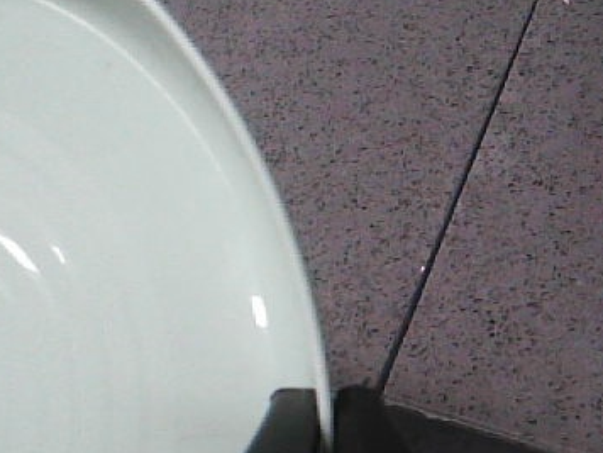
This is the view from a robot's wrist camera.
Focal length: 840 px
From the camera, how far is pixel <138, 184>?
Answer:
It's about 15.7 cm away.
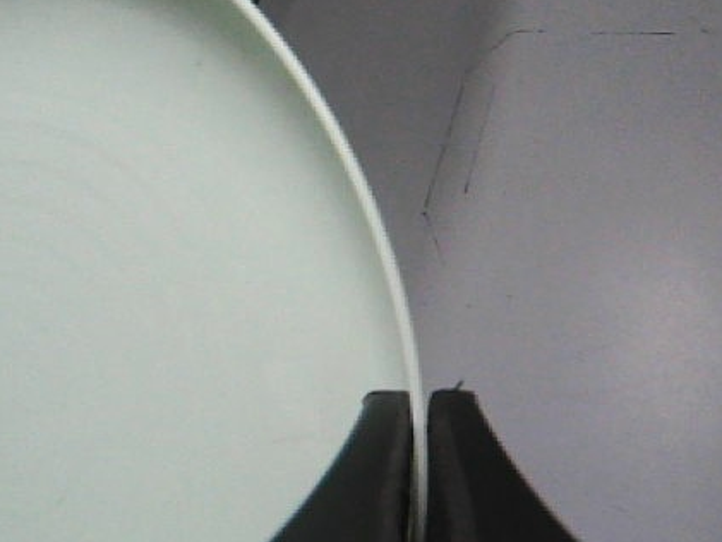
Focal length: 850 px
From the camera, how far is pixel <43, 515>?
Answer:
It's about 16.2 cm away.
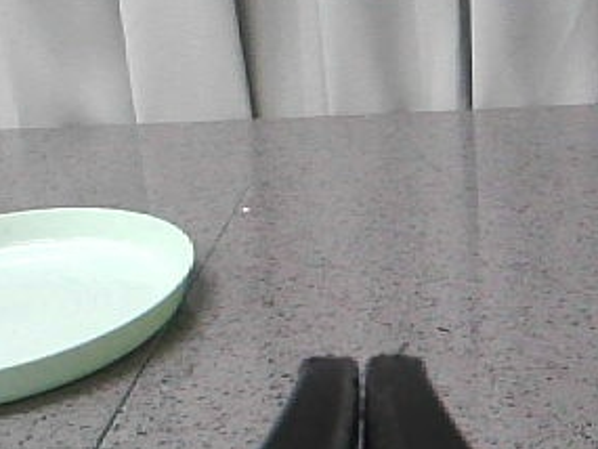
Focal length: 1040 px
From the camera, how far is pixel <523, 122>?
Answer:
It's about 73.5 cm away.
